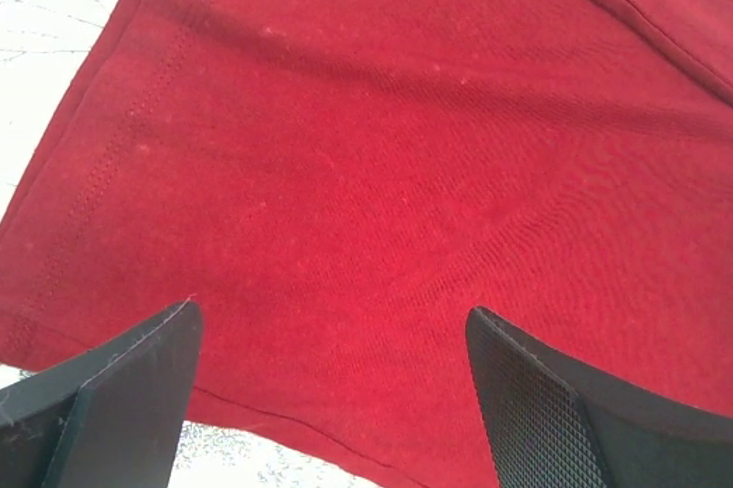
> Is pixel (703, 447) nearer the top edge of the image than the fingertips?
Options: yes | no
no
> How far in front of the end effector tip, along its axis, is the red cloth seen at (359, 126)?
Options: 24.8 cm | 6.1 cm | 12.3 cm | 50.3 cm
12.3 cm
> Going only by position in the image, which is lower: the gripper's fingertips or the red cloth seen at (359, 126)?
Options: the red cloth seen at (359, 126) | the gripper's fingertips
the gripper's fingertips
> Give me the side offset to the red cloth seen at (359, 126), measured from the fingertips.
right: 1.2 cm
